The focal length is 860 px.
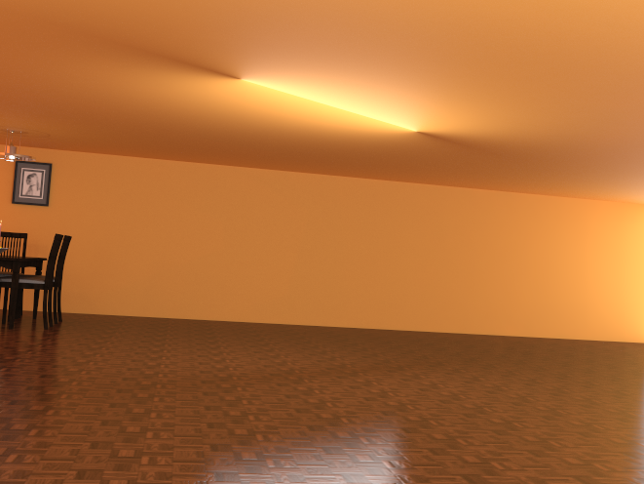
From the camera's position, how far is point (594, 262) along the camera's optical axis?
10.4 metres

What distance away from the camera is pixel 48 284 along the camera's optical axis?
7432mm

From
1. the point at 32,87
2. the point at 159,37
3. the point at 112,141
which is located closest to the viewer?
the point at 159,37

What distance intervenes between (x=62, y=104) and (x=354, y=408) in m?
3.43

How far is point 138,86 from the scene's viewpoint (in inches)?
214

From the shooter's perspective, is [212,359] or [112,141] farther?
[112,141]

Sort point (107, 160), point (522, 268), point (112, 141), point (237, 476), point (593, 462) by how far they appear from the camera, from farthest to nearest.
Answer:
point (522, 268) > point (107, 160) > point (112, 141) > point (593, 462) > point (237, 476)

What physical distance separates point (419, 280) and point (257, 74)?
5.60m

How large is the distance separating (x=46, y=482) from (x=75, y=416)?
1073mm

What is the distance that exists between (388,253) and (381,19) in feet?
21.5

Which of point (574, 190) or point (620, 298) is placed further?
point (620, 298)

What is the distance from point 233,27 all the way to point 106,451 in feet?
6.16

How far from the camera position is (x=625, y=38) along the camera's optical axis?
3.47 m

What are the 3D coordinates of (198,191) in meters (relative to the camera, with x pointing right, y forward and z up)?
(-1.35, 9.63, 0.55)

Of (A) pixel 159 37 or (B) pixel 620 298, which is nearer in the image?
(A) pixel 159 37

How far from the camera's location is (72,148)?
9.20 metres

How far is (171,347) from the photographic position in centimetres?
657

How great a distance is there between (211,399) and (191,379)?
0.70 m

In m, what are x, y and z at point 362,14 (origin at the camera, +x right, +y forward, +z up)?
(0.17, 3.47, 0.92)

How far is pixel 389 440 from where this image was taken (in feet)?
11.6

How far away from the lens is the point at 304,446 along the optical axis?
10.9ft

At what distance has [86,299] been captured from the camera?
9.44 metres

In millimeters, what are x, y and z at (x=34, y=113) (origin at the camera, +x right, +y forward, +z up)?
(-2237, 6931, 1003)
